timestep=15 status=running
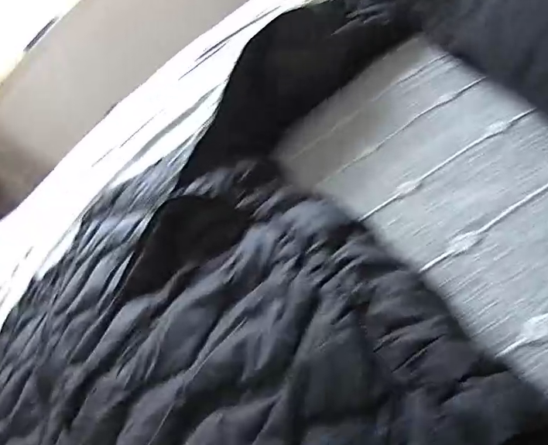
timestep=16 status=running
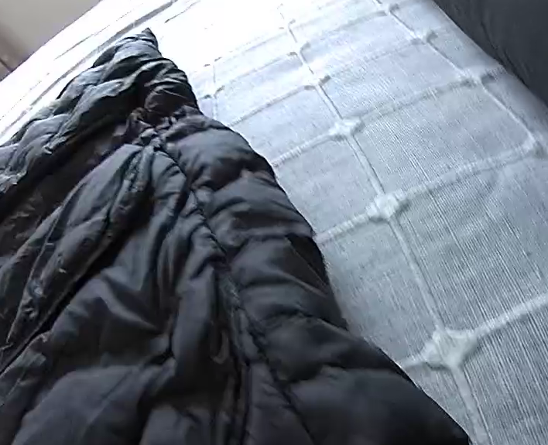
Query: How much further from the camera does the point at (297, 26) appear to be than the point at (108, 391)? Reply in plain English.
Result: Looks like 20.9 centimeters.
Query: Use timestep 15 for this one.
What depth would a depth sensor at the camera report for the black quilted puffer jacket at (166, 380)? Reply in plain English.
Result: Approximately 26.1 centimeters.
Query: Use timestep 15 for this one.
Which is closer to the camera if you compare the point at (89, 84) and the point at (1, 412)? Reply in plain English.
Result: The point at (1, 412) is closest.
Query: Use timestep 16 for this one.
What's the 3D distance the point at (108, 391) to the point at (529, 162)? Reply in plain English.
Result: About 18.9 centimeters.
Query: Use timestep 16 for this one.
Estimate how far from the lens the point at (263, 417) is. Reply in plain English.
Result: 14.0 centimeters, roughly.
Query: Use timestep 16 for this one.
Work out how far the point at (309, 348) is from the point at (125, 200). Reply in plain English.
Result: Estimated: 13.6 centimeters.
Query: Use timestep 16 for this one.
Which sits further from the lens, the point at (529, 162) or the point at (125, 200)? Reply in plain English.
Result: The point at (125, 200), by depth.
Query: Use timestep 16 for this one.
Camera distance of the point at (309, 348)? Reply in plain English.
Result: Maybe 15.4 centimeters.
